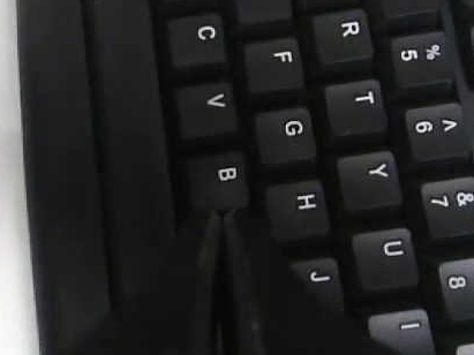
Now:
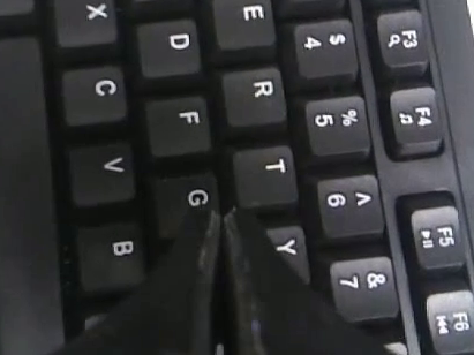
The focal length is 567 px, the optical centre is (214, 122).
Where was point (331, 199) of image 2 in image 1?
[419, 126]
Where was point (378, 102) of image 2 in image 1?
[459, 38]
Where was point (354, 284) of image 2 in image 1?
[445, 202]
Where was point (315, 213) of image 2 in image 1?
[404, 140]
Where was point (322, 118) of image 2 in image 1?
[407, 53]
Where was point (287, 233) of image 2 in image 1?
[379, 158]
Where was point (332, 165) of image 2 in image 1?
[418, 97]
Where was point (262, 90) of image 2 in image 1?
[349, 30]
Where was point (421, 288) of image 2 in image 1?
out of view
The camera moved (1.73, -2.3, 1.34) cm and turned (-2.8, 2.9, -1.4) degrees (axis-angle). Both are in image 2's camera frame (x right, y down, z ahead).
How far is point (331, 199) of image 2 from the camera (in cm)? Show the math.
Same point in image 1: (419, 126)
Lens distortion: small
Without the rotation = (419, 126) rotated by (2.8, -2.9, 1.4) degrees = (387, 103)
Disparity in y = 103 - 199 = -96 px
Pixels from centre = 103 - 122 = -19 px
Depth = (focal length · move down - pixels from centre · move ahead) / disparity = (567 · (-2.3) - (-19) · 1.34) / (-96) = (-1304.1 - (-25.46)) / (-96) = -1278.64 / (-96) = 13.3 cm
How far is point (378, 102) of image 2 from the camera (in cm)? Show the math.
Same point in image 1: (459, 38)
Lens distortion: small
Without the rotation = (459, 38) rotated by (2.8, -2.9, 1.4) degrees = (430, 17)
Disparity in y = 17 - 102 = -85 px
Pixels from centre = 17 - 122 = -105 px
Depth = (focal length · move down - pixels from centre · move ahead) / disparity = (567 · (-2.3) - (-105) · 1.34) / (-85) = (-1304.1 - (-140.7)) / (-85) = -1163.4 / (-85) = 13.7 cm
